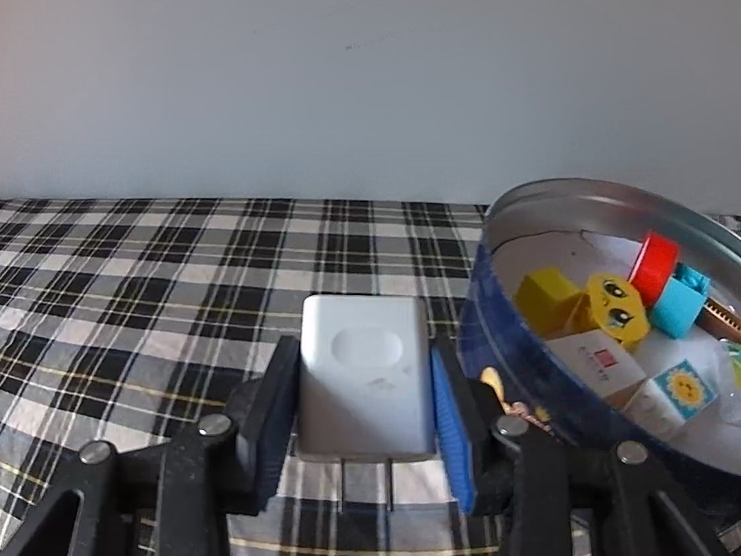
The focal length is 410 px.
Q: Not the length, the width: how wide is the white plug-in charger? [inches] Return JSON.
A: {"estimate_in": 1.4}
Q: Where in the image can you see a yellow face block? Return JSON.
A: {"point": [616, 310]}
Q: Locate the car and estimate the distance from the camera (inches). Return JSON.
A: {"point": null, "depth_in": null}
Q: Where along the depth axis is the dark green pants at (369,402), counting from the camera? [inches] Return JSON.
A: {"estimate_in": null}
